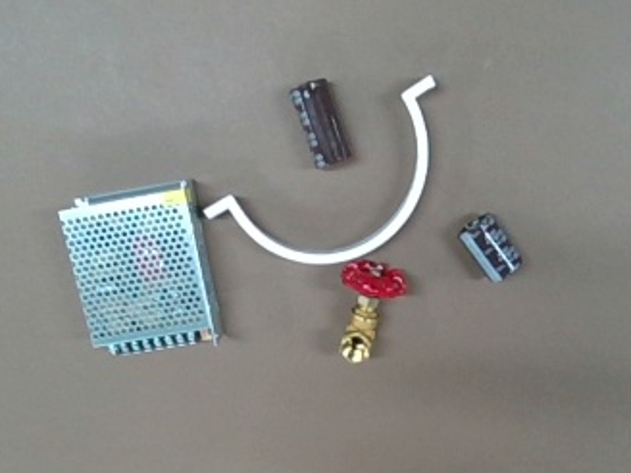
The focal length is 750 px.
Operator: Is the perforated metal box seen at (x=131, y=239) too wide to be grasped by fingers that can open only to 50 mm?
Robot: Yes.
Operator: Toward which side of the image, left or right, must the perforated metal box seen at (x=131, y=239) move to be horizontally centred?
Robot: Right.
